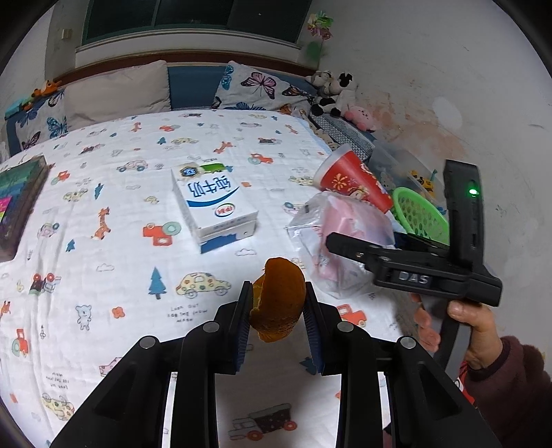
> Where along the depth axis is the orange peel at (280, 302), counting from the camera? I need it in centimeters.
9.9cm
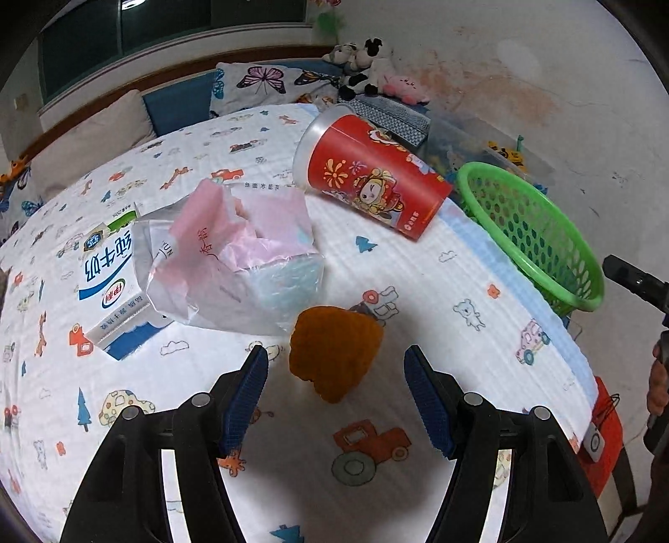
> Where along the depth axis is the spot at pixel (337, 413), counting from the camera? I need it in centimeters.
12.8cm
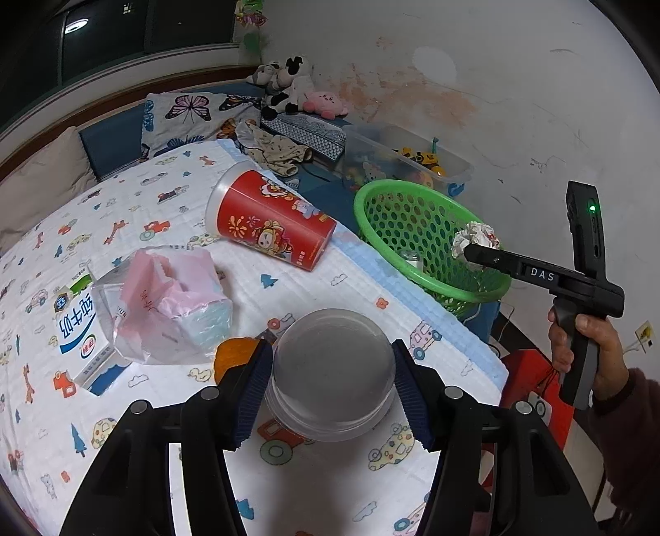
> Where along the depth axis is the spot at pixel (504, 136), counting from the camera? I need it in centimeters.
63.4cm
